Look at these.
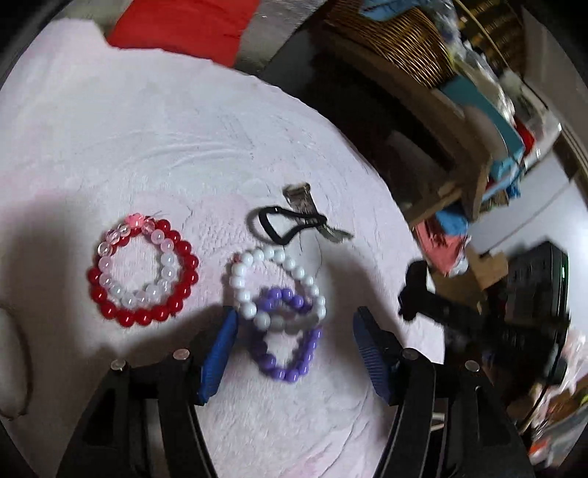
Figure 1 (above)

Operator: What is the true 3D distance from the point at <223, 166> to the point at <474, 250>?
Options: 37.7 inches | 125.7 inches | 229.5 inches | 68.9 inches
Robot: 68.9 inches
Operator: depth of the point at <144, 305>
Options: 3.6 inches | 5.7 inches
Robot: 3.6 inches
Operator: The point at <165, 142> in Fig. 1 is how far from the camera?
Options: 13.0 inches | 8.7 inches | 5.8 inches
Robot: 5.8 inches
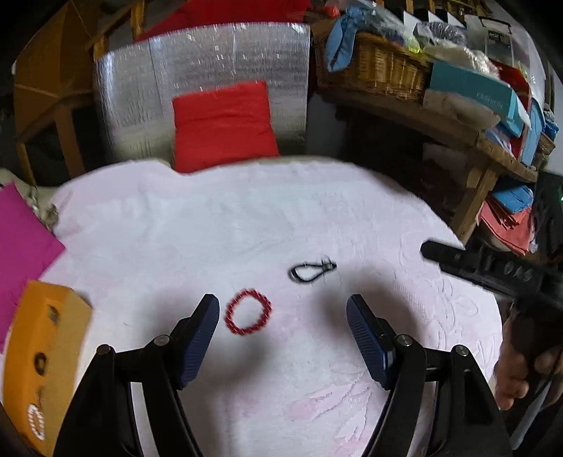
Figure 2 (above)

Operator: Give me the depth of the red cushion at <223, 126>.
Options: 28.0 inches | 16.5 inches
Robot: 28.0 inches
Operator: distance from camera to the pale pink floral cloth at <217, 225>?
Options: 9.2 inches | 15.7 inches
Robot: 15.7 inches
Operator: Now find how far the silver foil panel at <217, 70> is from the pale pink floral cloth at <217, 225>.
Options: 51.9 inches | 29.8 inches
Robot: 29.8 inches
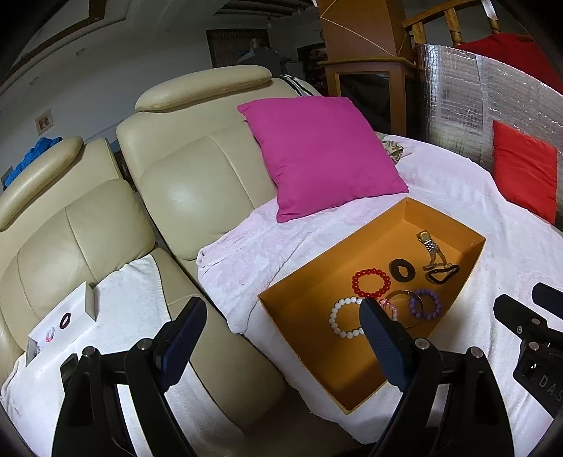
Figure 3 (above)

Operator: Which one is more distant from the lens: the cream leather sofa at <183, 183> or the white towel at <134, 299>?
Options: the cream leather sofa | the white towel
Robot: the cream leather sofa
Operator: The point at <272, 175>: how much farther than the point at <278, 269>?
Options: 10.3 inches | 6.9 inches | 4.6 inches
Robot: 4.6 inches
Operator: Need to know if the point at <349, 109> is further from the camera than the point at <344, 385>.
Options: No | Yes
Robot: Yes
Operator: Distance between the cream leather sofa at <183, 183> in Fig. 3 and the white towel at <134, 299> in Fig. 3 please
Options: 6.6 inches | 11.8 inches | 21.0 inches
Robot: 11.8 inches
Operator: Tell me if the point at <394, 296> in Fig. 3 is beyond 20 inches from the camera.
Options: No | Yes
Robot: No
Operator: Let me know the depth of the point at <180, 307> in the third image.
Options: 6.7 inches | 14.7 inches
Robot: 14.7 inches
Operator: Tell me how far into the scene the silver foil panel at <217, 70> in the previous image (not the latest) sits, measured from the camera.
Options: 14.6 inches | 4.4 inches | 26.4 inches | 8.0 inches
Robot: 26.4 inches
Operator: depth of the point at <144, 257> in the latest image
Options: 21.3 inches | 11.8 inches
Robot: 21.3 inches
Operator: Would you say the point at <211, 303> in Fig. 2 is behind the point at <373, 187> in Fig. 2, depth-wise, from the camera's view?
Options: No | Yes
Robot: No
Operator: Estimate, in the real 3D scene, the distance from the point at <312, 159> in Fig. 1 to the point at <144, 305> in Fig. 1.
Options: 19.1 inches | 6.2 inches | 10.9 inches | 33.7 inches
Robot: 10.9 inches
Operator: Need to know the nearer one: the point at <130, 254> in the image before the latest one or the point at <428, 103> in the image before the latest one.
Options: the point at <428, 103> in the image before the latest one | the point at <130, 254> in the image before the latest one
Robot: the point at <130, 254> in the image before the latest one
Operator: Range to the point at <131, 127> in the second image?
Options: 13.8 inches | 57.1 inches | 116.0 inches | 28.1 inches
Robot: 28.1 inches
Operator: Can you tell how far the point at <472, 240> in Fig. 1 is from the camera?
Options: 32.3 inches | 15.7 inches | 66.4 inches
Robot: 66.4 inches
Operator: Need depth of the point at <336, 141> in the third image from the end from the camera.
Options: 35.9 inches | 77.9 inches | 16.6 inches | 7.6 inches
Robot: 16.6 inches
